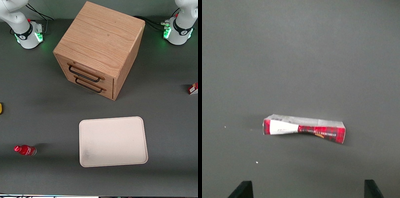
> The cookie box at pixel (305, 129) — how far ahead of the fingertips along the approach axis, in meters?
approximately 0.319 meters
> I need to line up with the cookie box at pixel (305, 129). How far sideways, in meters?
0.026 meters left
